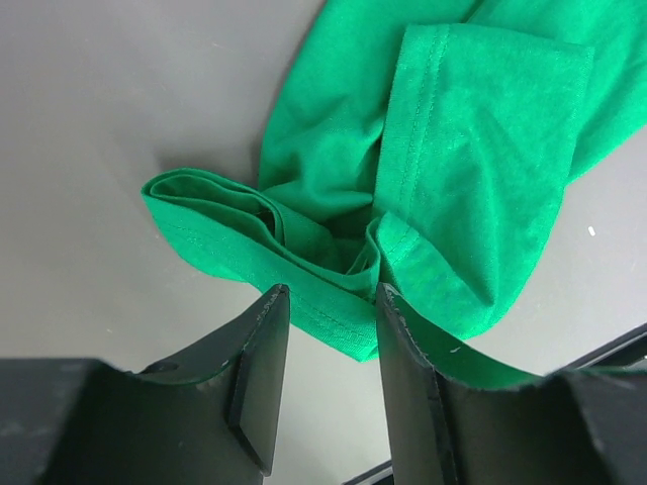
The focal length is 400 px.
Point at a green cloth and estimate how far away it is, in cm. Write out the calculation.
Location: (435, 125)
Edges: (313, 29), (540, 254)
Size in pixels = √((540 - 313)² + (254 - 29)²) = 320 px
Real size ≈ 15.6 cm
Depth = focal length × real size / size in pixels = 400 × 15.6 / 320 = 19.5 cm
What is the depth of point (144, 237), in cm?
21.2
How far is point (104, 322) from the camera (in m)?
0.23
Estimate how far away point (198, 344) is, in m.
0.09
